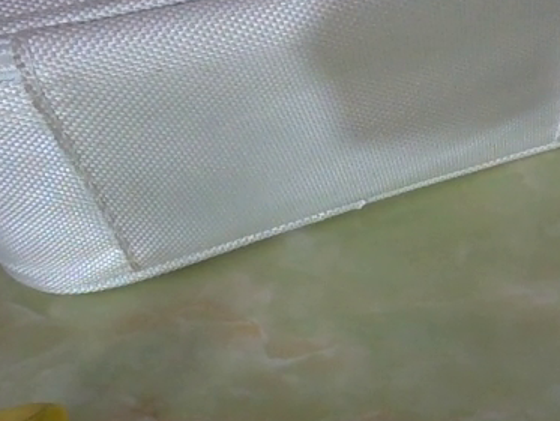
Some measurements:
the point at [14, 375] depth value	19.2 centimetres
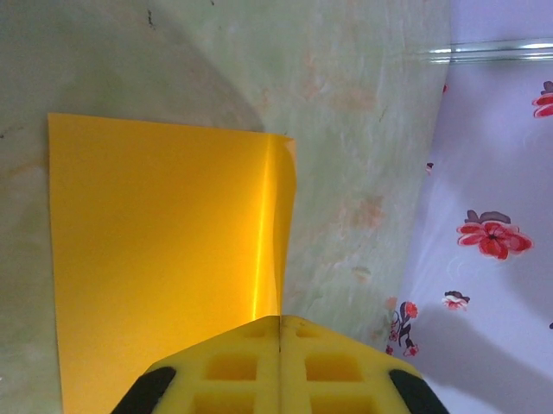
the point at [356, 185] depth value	30.3 centimetres
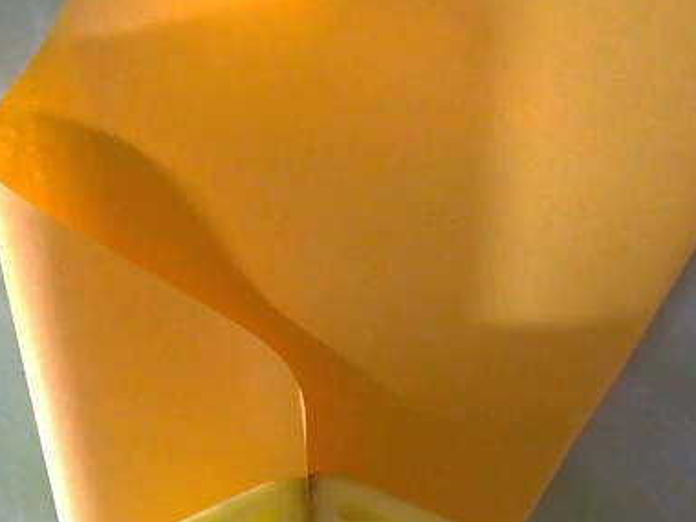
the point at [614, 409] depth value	9.4 centimetres
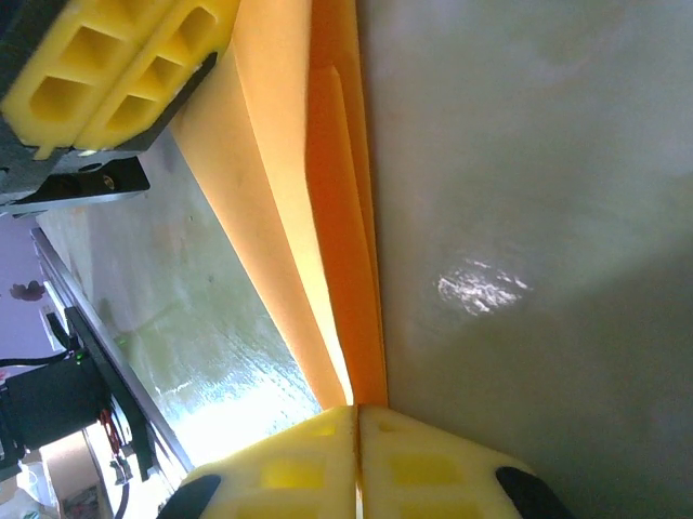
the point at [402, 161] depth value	7.1 centimetres
